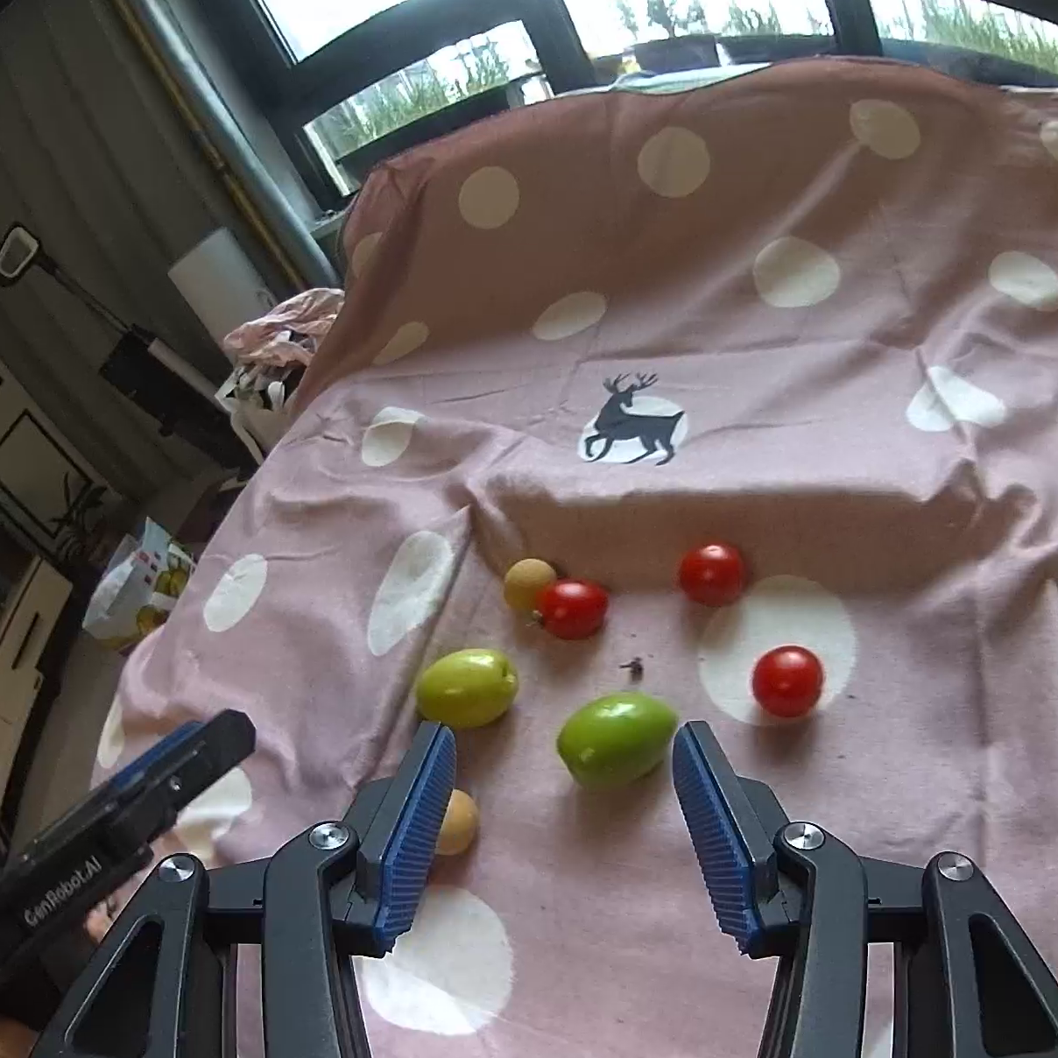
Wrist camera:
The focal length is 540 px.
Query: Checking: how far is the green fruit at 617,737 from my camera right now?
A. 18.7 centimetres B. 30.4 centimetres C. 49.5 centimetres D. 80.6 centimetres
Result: A
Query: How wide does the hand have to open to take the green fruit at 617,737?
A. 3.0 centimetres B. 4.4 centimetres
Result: B
